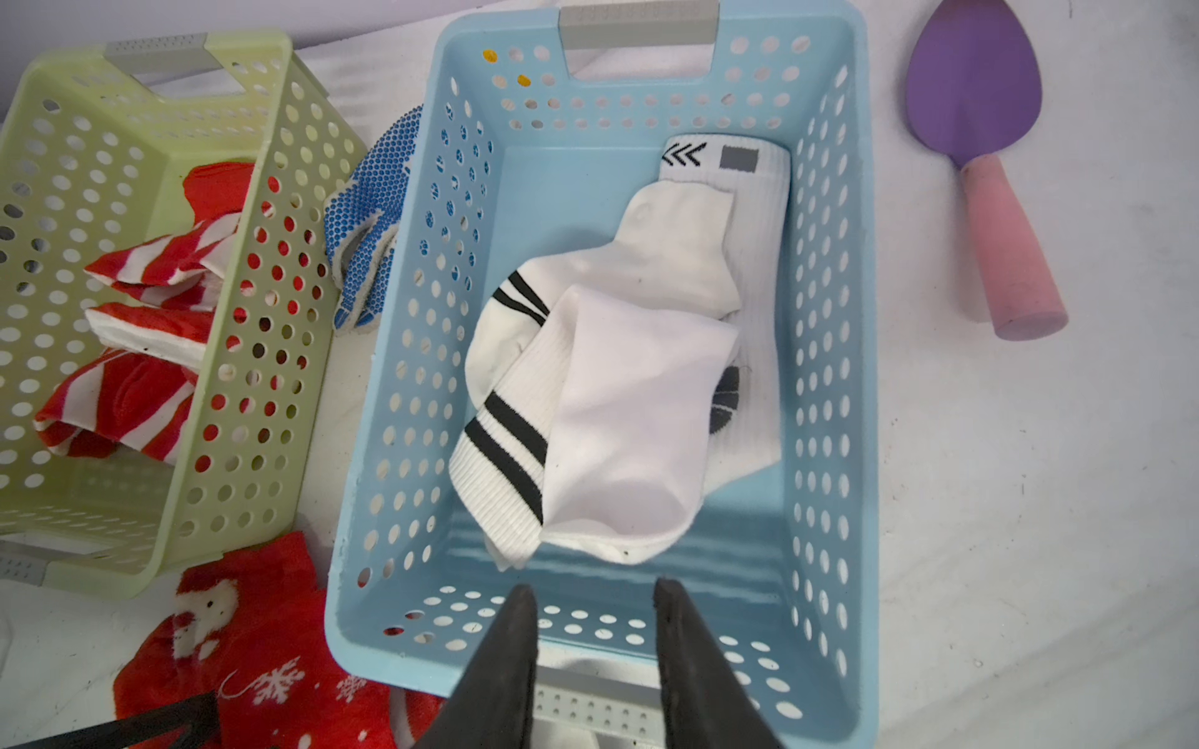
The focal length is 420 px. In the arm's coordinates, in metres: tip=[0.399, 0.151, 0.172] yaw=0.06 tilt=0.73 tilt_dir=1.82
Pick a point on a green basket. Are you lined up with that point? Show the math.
Green basket: at (273, 194)
Going straight down, the gripper lands at: (625, 555)
Error right in the image ≈ -0.200 m
Error up in the image ≈ 0.174 m
Image right, in the arm's axes = (cos(yaw), sin(yaw)) = (cos(0.06), sin(0.06)) = (0.998, 0.060)
Image up, in the arm's axes = (-sin(yaw), cos(yaw)) = (-0.060, 0.998)
Move = error right × image right + error up × image up = -0.200 × (0.998, 0.060) + 0.174 × (-0.060, 0.998) = (-0.210, 0.162) m
Goal = tip + move = (0.399, 0.151) + (-0.210, 0.162) = (0.189, 0.313) m
Length of the move = √((-0.210)² + 0.162²) = 0.265 m
Lined up (within 0.02 m)? 0.265 ≥ 0.02, so no
